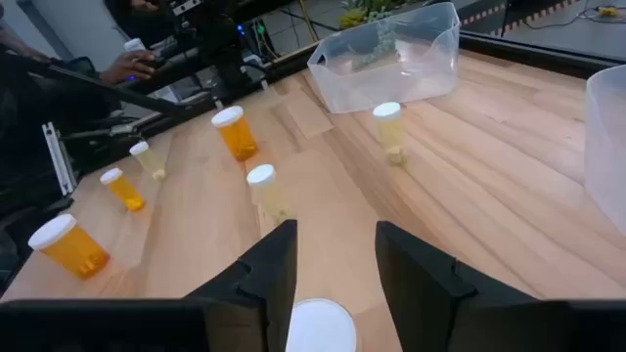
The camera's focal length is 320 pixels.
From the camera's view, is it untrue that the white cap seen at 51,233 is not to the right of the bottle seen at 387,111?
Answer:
No
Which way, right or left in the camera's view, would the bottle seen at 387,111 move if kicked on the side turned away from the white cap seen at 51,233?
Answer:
Left
